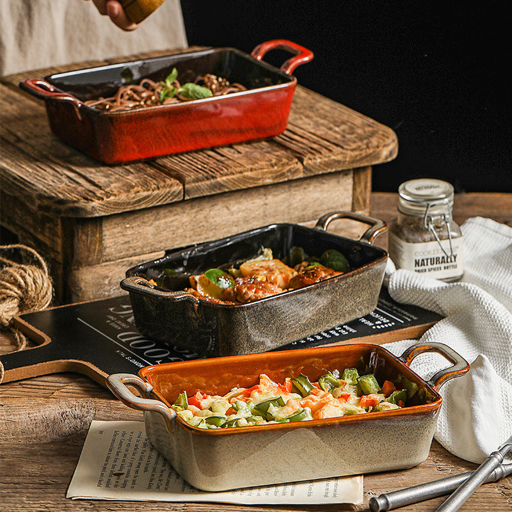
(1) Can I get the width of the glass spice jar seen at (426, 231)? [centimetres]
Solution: ~5.9 cm
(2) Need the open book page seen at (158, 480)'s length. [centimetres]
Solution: ~18.6 cm
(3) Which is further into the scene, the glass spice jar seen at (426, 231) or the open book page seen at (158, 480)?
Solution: the glass spice jar
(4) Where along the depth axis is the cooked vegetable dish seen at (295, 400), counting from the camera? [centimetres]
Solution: ~87.4 cm
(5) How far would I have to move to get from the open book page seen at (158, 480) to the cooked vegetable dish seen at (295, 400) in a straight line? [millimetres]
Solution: ~104 mm
